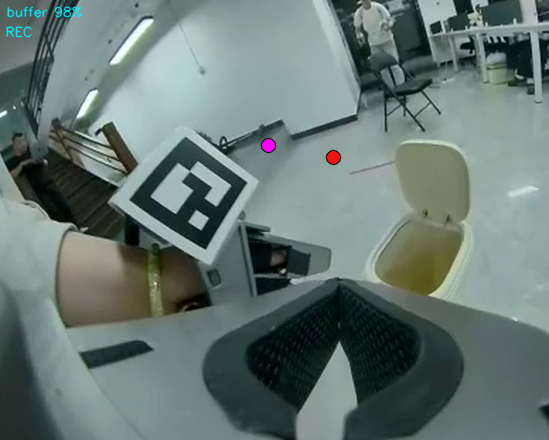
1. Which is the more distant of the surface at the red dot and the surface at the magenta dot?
surface at the magenta dot
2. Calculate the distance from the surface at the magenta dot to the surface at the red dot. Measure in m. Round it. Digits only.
0.9
